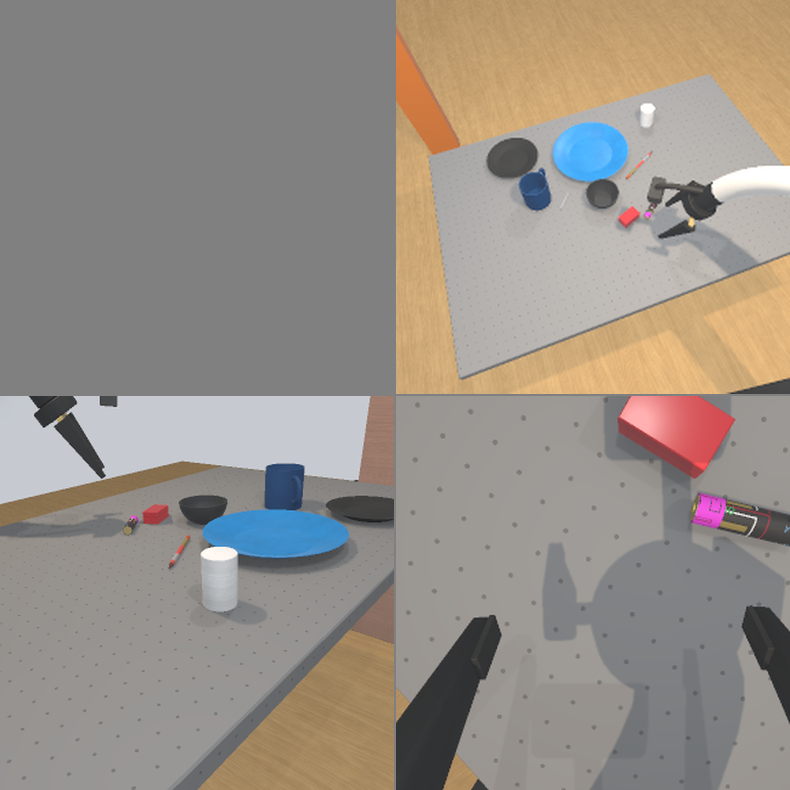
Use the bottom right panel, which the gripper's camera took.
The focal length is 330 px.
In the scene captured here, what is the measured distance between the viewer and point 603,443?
204 millimetres

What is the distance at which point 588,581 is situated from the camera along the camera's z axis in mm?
218

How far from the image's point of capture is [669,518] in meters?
0.208

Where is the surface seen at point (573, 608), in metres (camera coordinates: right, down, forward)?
(-0.012, 0.010, 0.222)

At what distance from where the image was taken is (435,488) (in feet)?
0.713

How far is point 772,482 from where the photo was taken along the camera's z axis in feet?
0.654

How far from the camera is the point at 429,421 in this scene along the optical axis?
0.693 ft

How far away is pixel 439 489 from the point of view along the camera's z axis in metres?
0.217

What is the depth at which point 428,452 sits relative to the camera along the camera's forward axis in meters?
0.214

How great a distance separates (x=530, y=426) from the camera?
20.7 centimetres
